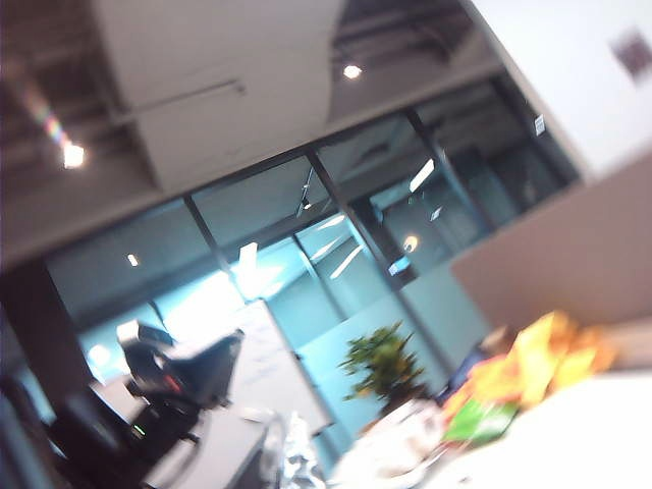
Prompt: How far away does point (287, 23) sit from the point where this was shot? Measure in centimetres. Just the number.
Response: 287.7

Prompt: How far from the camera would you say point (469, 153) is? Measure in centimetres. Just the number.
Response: 441.6

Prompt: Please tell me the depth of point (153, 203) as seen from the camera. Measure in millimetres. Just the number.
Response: 3565

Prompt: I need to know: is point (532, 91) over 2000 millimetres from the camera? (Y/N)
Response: Y

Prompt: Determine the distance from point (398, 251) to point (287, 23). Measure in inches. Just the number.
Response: 84.0

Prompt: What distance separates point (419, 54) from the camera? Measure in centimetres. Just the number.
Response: 423.1

